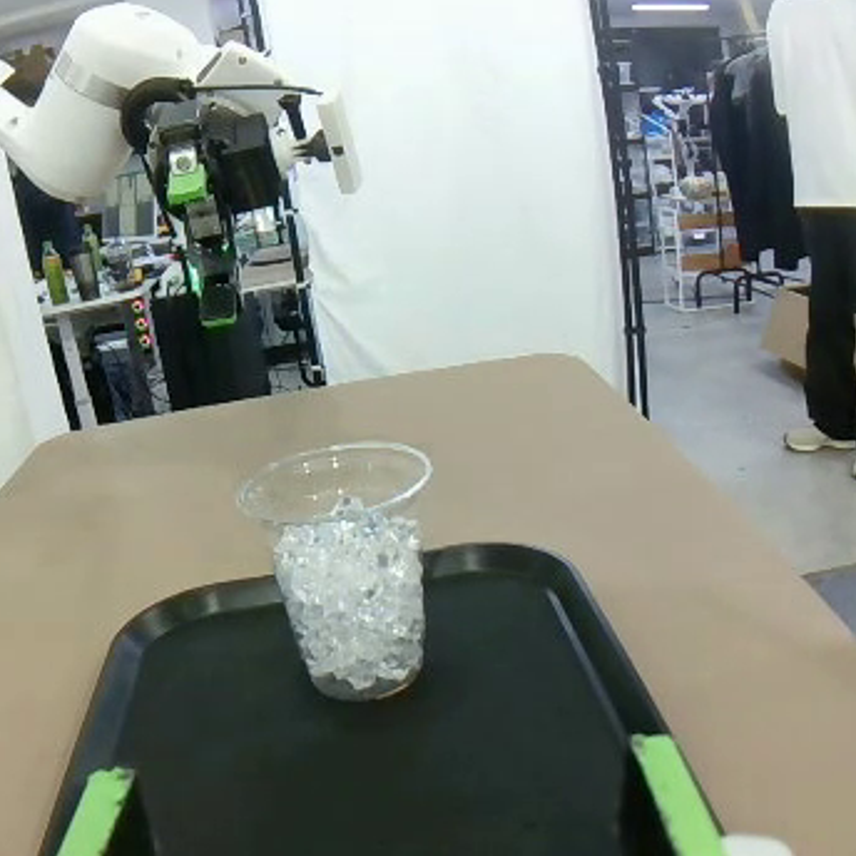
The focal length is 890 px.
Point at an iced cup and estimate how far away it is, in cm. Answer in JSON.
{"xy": [359, 563], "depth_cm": 39.4}
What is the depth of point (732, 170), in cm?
399.0
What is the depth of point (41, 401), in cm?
203.9
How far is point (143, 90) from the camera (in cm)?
65.6
